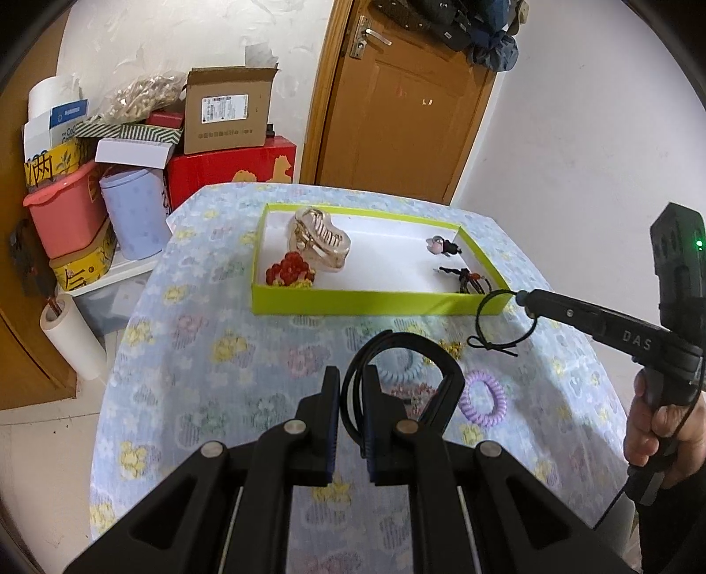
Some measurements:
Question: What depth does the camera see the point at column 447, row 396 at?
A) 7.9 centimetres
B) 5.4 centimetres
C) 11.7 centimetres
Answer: C) 11.7 centimetres

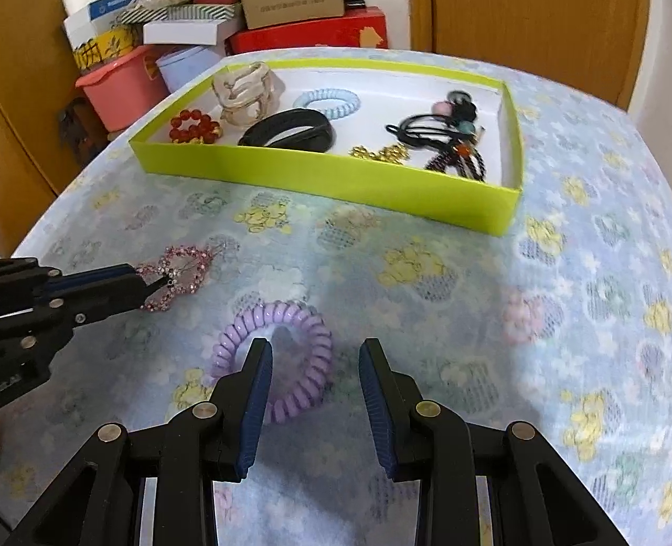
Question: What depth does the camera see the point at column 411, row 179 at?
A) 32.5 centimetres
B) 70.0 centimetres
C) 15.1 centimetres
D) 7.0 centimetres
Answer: C) 15.1 centimetres

